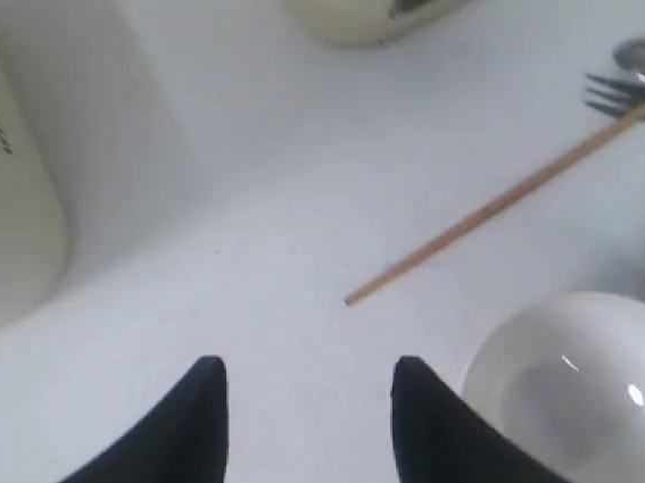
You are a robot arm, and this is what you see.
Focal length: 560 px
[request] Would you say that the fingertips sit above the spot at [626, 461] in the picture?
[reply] yes
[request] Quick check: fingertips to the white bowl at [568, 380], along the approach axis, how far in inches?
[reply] 5.3 inches
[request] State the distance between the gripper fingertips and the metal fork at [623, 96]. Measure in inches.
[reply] 11.7 inches
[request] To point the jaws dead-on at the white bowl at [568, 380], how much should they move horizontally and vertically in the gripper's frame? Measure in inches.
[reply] right 5.1 inches, down 3.4 inches
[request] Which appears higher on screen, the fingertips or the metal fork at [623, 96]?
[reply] the metal fork at [623, 96]
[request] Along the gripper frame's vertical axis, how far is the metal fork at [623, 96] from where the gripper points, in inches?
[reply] up 1.6 inches
